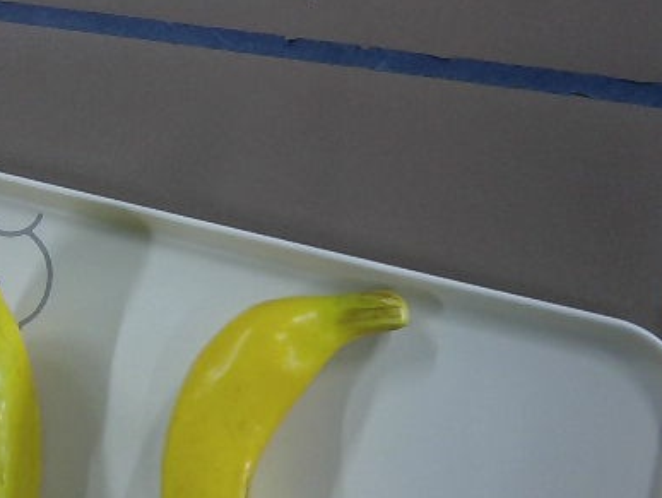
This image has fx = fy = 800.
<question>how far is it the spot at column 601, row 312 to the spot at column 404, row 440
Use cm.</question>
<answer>It's about 8.6cm.</answer>
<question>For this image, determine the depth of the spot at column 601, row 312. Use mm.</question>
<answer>That's 297mm.</answer>
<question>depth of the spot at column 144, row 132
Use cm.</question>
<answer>Maybe 33.8cm.</answer>
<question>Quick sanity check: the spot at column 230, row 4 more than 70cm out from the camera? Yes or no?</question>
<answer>no</answer>
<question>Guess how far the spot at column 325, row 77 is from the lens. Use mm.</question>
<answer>Somewhere near 331mm.</answer>
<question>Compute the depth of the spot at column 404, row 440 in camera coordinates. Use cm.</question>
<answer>It's 29.6cm away.</answer>
